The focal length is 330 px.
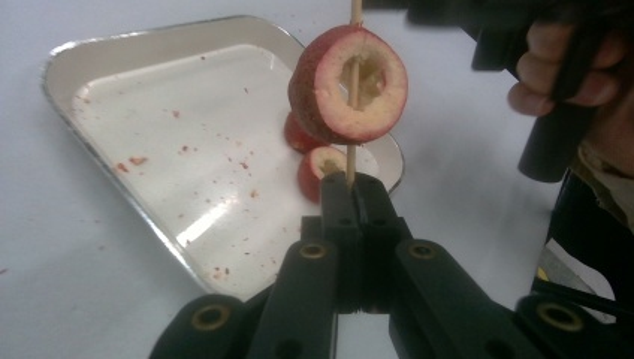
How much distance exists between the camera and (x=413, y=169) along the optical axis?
9.39 inches

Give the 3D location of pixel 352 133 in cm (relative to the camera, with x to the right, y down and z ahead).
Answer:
(0.9, -1.1, 8.0)

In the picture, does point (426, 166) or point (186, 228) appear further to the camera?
point (426, 166)

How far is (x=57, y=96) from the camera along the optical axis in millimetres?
138

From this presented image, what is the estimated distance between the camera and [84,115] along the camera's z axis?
0.483 ft

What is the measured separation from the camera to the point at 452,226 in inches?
8.87

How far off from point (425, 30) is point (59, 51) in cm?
36.7

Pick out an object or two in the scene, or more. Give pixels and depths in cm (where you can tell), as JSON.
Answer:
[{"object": "red-skinned fruit ring", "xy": [347, 84]}, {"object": "metal tray", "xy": [150, 45], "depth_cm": 17.3}, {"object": "thin wooden skewer", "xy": [349, 160]}]

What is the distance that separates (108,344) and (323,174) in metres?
0.112

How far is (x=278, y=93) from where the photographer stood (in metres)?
0.212

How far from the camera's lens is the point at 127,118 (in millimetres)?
156

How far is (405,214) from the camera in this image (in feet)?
0.690

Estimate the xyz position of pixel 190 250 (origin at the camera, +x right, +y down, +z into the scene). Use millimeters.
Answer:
(-54, 30, 138)

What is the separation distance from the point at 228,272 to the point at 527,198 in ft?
0.902

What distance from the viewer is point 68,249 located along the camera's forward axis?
121 millimetres

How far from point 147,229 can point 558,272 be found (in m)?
1.944

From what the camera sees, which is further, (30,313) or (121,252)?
(121,252)

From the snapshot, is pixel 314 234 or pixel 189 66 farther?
pixel 189 66
